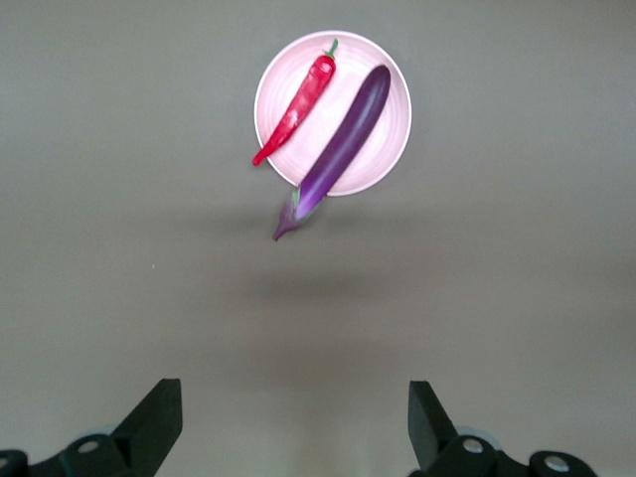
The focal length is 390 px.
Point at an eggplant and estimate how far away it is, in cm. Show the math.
Position in the image: (356, 126)
Endpoints: (285, 232), (390, 72)
Size in the image = √((390 − 285)² + (232 − 72)²) = 191 px
Actual size ≈ 24.3 cm
Distance = focal length × actual size ÷ size in the image = 390 × 24.3 ÷ 191 = 49.6 cm
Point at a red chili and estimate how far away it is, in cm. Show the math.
Position in the image: (319, 77)
Endpoints: (268, 156), (333, 53)
Size in the image = √((333 − 268)² + (156 − 53)²) = 122 px
Actual size ≈ 15.0 cm
Distance = focal length × actual size ÷ size in the image = 390 × 15.0 ÷ 122 = 48.0 cm
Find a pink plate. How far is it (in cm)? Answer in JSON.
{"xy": [359, 54], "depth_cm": 47.4}
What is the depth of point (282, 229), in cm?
52.7
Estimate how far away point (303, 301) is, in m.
0.569
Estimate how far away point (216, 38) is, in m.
0.478
